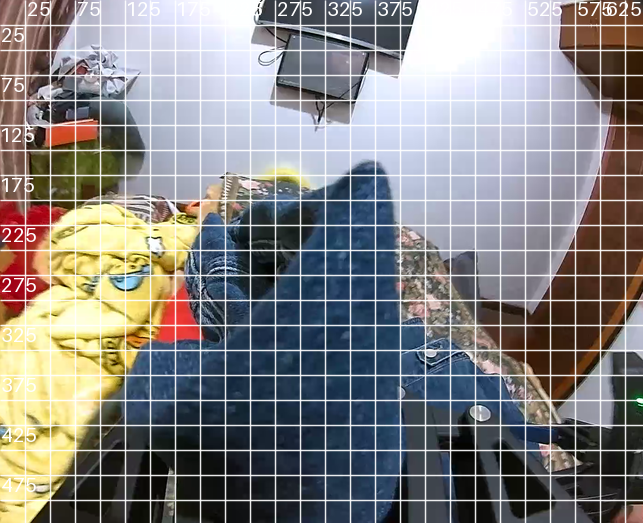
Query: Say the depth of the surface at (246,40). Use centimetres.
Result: 105.4
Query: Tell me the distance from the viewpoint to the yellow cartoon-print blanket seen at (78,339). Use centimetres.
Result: 25.1
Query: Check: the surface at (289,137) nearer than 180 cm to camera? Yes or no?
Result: Yes
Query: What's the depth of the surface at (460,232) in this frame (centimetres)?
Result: 157.9
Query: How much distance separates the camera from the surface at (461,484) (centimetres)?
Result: 5.2
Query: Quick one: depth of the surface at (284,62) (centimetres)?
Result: 107.1
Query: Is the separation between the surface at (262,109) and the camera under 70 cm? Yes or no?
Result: No
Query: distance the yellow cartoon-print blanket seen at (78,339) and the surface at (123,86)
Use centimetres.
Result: 147.3
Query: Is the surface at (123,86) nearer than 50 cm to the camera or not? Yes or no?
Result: No
